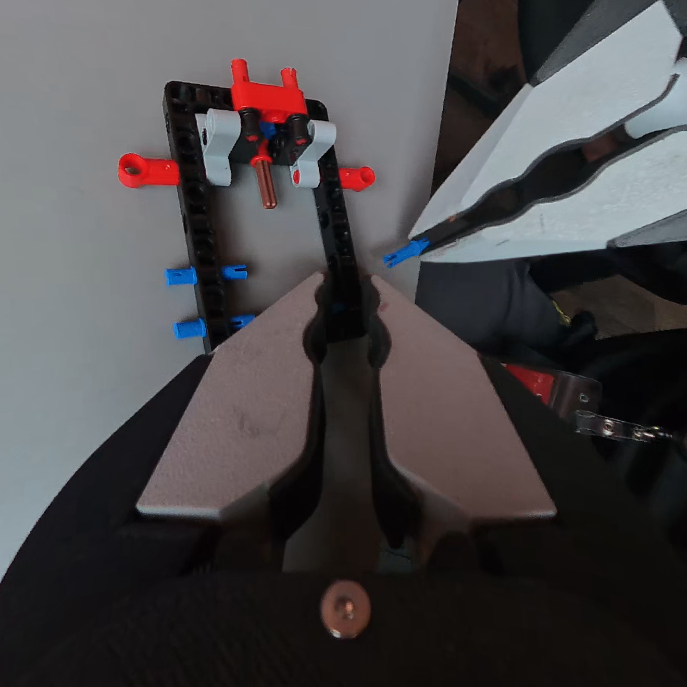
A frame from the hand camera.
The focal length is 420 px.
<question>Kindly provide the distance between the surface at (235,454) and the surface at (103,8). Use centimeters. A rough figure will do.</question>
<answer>15 centimeters</answer>
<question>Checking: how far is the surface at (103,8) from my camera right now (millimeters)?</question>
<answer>127 millimeters</answer>
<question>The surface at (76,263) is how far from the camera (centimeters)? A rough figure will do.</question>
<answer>12 centimeters</answer>
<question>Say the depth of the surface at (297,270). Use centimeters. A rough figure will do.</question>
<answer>15 centimeters</answer>
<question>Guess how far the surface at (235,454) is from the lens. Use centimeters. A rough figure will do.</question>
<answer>7 centimeters</answer>
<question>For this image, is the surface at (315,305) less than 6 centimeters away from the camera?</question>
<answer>No</answer>
